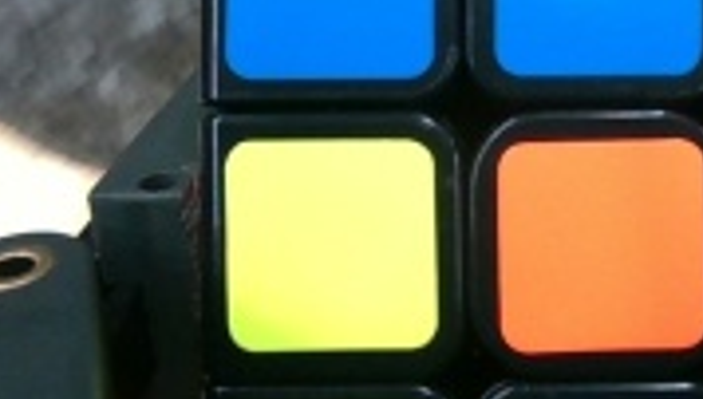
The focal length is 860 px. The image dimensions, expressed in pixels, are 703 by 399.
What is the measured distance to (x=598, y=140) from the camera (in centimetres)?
6.7

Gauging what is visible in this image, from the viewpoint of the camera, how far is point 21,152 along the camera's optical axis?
214mm

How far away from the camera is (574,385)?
0.231 ft

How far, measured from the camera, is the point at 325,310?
73 mm

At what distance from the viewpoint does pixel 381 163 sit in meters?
0.071

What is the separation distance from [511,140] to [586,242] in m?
0.010

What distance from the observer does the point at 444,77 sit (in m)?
0.070

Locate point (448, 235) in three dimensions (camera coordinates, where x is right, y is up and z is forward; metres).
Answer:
(0.008, -0.003, 0.071)

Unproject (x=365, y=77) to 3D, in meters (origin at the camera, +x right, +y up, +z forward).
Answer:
(0.001, 0.010, 0.071)

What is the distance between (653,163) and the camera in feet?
0.218

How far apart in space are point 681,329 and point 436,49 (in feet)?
0.100

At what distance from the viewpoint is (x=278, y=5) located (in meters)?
0.071

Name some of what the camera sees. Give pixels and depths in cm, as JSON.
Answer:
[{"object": "puzzle cube", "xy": [594, 223], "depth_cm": 6.8}]
